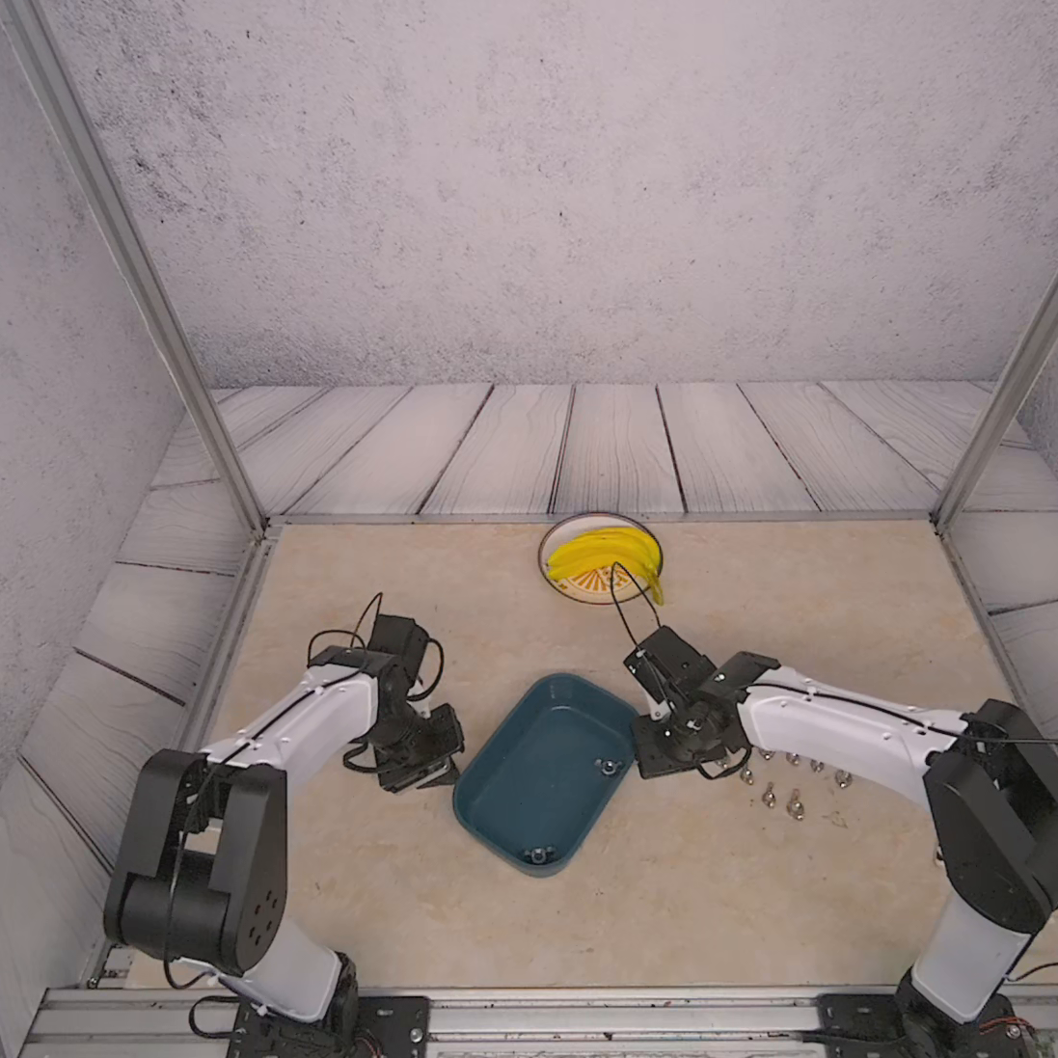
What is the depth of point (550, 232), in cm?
91.1
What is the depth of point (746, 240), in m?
0.921
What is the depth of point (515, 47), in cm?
76.9
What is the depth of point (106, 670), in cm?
87.0
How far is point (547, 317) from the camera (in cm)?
100.2
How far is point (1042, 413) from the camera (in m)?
1.029
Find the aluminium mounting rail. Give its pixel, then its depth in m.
(483, 1039), 0.761 m
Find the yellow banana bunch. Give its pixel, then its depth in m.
(633, 549), 1.119 m
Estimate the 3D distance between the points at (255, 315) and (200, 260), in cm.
8.9
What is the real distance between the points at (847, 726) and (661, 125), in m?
0.685
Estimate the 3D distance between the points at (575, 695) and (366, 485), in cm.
53.6
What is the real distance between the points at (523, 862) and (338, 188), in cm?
82.9
